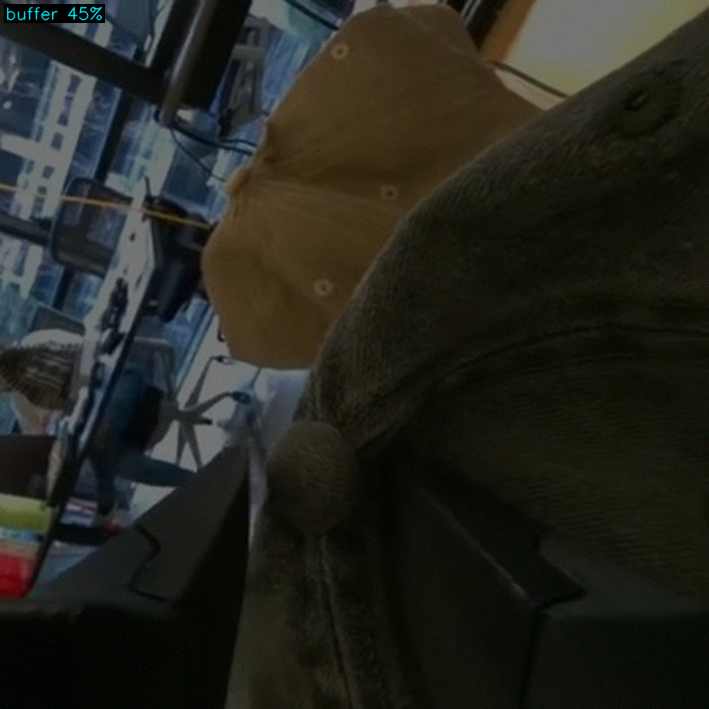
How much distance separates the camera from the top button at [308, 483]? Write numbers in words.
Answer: Ten centimetres.
